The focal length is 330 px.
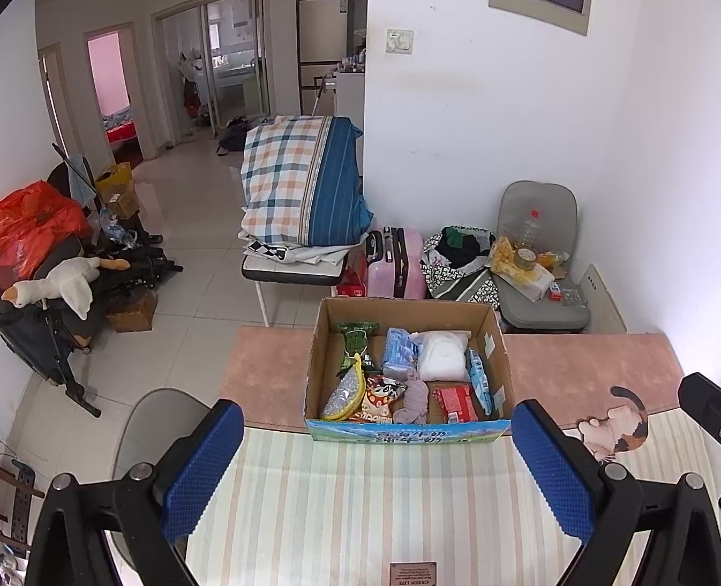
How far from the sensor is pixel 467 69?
0.895 metres

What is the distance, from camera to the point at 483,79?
2.979 feet

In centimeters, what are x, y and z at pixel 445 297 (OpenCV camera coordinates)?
(32.1, 1.6, 121.2)

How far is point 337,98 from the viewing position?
84.33 inches

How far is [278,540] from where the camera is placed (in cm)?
40.5

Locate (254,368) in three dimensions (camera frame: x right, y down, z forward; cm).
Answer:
(-22.0, 15.4, 64.0)

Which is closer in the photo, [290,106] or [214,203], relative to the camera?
[214,203]

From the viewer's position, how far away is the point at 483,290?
48.19 inches

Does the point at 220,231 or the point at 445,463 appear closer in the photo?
the point at 445,463

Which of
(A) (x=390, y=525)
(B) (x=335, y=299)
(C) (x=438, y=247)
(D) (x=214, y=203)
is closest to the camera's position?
(A) (x=390, y=525)

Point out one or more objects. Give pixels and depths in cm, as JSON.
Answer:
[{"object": "small label", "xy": [413, 575], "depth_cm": 36.4}, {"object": "open cardboard box", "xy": [408, 428], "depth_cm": 45.2}, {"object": "white padded pack", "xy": [443, 355], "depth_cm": 58.6}, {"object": "striped cloth", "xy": [351, 503], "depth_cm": 45.6}]

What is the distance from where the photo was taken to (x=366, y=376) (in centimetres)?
59.6

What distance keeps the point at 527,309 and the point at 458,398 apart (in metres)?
0.757

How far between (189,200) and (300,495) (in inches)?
112.46

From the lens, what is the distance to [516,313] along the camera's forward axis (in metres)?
1.129

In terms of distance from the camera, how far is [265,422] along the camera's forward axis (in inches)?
21.96

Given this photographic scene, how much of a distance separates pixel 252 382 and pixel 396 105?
3.283ft

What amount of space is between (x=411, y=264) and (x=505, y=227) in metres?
0.451
